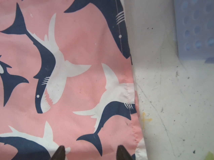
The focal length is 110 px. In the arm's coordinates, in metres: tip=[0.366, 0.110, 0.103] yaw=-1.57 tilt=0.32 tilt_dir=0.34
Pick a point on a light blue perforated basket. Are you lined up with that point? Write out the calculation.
Light blue perforated basket: at (212, 25)
Going straight down, the gripper lands at: (96, 110)
Gap right in the image ~ 0.110 m
Gap up in the image ~ 0.101 m
Image right, in the arm's axes = (cos(yaw), sin(yaw)) = (cos(-1.57), sin(-1.57)) = (0.001, -1.000)
Image up, in the arm's axes = (-sin(yaw), cos(yaw)) = (1.000, 0.001)
Move = gap right * image right + gap up * image up = 0.110 * (0.001, -1.000) + 0.101 * (1.000, 0.001) = (0.101, -0.110) m
New position = tip + move = (0.366, 0.110) + (0.101, -0.110) = (0.467, 0.000) m
Distance to move = sqrt(0.101**2 + (-0.110)**2) = 0.149 m
Lined up (within 0.02 m)? 0.149 >= 0.02, so no
